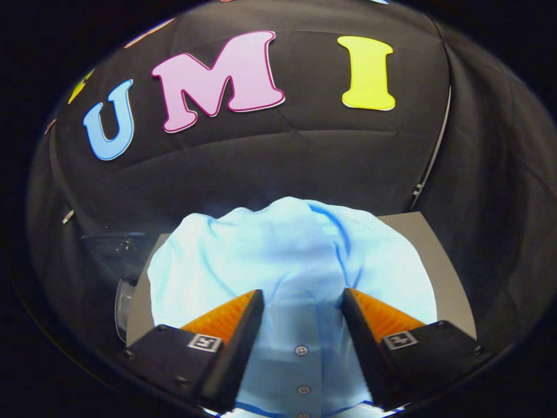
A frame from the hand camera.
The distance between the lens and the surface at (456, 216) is 0.443 m.
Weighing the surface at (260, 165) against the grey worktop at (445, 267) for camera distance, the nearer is the grey worktop at (445, 267).
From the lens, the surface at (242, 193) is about 0.599 m away.
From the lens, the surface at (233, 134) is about 0.473 m away.
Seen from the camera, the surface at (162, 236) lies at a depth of 0.263 m.
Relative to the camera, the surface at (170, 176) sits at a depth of 0.549 m.
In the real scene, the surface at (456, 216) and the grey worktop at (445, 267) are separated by 0.538 m, point to point.
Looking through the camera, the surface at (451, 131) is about 0.363 m away.
